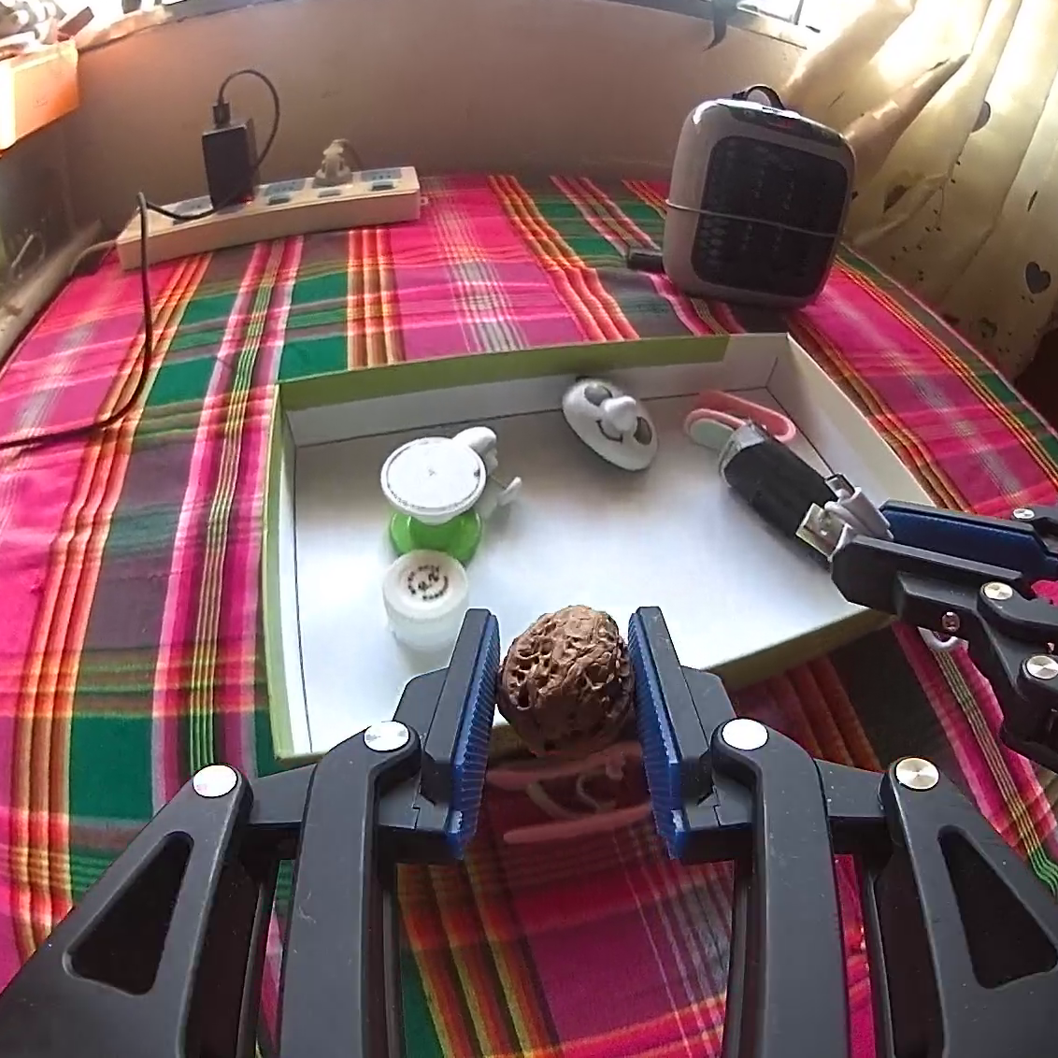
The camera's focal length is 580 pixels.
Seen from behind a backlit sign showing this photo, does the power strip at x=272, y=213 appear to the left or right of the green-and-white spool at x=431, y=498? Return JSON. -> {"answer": "right"}
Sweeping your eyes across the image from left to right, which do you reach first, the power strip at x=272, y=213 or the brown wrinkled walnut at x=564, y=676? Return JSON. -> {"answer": "the power strip"}
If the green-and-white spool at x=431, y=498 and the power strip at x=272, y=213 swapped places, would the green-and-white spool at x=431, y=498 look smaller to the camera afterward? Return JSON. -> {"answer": "yes"}
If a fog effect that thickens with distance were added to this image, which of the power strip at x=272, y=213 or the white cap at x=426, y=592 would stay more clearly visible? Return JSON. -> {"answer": "the white cap"}
